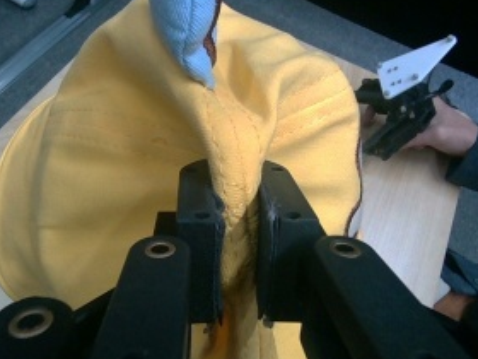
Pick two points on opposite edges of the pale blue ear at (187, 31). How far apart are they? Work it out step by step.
Actual size: about 1.4 cm
Edges: (159, 31), (214, 31)
Size in the image = 214 - 159 = 55 px
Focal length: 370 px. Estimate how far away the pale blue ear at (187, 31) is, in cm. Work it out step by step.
Depth = focal length * actual size / size in the image = 370 * 1.4 / 55 = 9.4 cm
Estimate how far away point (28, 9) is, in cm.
150.3
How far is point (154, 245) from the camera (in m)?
0.076
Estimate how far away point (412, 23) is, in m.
1.352
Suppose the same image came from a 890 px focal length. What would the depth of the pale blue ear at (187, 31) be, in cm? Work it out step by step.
Depth = focal length * actual size / size in the image = 890 * 1.4 / 55 = 22.7 cm
